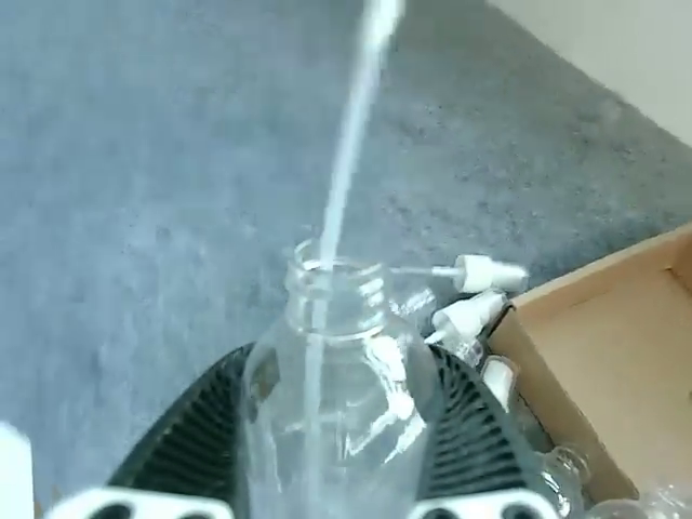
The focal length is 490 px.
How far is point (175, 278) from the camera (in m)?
0.28
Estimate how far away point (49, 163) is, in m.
0.32
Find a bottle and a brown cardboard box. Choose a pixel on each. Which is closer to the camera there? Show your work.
Bottle: pixel (337, 449), depth ≈ 10.0 cm
Brown cardboard box: pixel (599, 340), depth ≈ 28.8 cm
Comparison: 10.0 < 28.8
Closer to the camera: bottle
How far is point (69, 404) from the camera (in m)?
0.24
